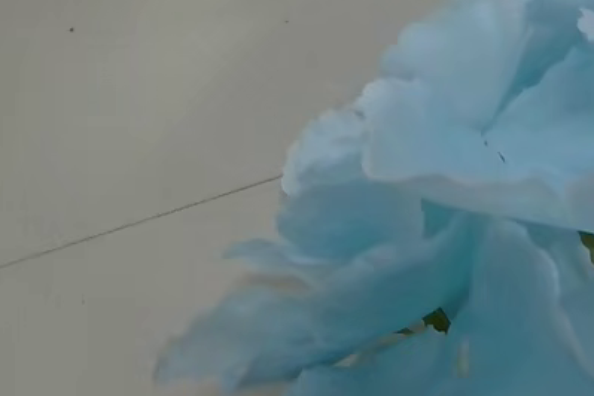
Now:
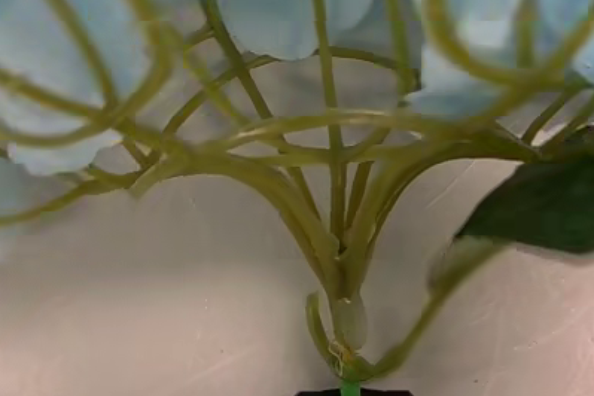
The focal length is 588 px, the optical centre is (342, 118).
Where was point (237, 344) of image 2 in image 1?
out of view
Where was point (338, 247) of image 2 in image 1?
out of view
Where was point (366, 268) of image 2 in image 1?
out of view
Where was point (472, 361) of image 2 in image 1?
out of view
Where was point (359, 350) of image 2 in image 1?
out of view
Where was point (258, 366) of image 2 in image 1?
out of view
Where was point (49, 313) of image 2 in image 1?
out of view
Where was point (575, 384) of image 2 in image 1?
out of view
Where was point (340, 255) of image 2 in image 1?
out of view
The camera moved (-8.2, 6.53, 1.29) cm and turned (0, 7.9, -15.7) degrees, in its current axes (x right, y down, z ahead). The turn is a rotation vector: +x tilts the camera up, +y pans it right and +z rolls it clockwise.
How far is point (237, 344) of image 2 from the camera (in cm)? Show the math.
Match in image 1: out of view, so can't triangulate
Depth ≈ 10.0 cm
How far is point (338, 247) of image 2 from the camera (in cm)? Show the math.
Match in image 1: out of view, so can't triangulate
Depth ≈ 10.0 cm
